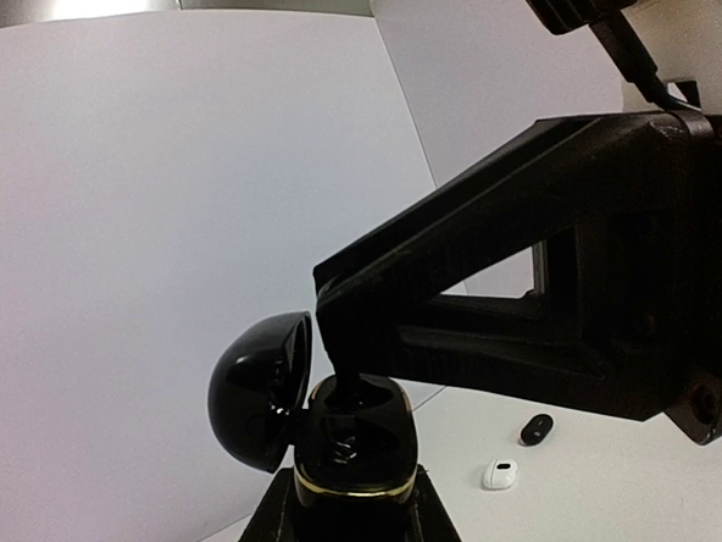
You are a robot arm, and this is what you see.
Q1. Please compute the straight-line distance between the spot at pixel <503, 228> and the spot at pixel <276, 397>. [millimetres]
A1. 55 millimeters

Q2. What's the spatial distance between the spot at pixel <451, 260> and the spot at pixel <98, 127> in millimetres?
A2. 662 millimeters

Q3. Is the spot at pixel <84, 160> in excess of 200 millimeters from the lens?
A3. Yep

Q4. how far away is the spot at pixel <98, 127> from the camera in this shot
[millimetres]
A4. 532 millimeters

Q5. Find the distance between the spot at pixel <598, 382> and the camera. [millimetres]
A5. 74 millimeters

